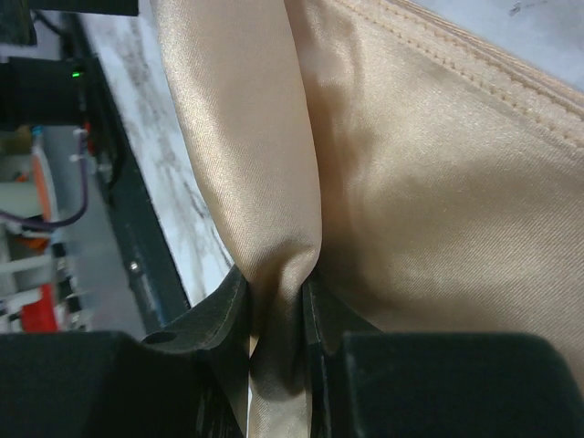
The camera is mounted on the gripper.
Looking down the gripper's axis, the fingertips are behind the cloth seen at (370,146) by 1.4 cm.
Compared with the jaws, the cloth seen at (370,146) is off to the right.
